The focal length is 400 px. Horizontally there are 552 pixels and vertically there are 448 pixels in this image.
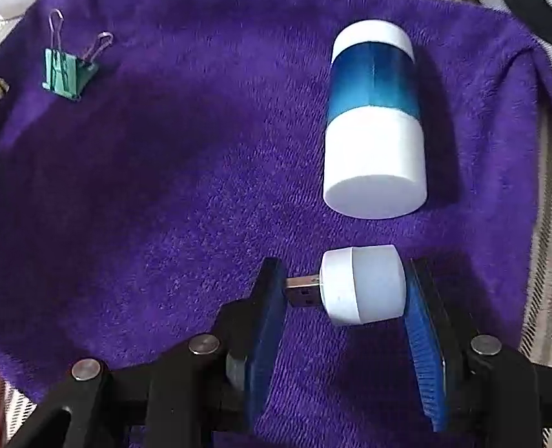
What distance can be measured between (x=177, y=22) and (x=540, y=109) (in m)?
0.203

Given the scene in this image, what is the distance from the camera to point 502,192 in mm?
116

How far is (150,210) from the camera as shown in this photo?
0.171m

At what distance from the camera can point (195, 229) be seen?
6.40 inches

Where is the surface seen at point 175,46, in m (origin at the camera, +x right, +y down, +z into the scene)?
(-0.061, -0.100, 0.209)

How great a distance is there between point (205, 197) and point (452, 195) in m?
0.101

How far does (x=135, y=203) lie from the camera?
6.86 inches

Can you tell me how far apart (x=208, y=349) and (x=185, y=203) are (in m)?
0.098

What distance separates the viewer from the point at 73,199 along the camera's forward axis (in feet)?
0.603

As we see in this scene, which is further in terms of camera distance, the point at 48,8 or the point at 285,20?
the point at 48,8

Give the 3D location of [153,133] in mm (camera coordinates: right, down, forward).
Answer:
(-62, -43, 188)

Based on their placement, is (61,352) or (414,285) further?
(61,352)

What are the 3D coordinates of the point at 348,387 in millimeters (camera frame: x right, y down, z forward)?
(23, 57, 127)

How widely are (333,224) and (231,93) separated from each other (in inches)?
3.35

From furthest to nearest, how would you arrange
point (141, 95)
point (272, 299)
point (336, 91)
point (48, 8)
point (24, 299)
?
point (48, 8), point (141, 95), point (24, 299), point (336, 91), point (272, 299)

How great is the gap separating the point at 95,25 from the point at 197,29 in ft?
0.278

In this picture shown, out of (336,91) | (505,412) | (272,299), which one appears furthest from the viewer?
(336,91)

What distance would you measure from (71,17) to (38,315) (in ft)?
0.633

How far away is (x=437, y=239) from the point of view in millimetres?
137

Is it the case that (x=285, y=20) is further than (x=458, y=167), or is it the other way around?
(x=285, y=20)

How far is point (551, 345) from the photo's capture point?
118 mm

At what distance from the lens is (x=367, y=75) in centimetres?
13.3

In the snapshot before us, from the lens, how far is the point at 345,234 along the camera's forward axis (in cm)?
14.8
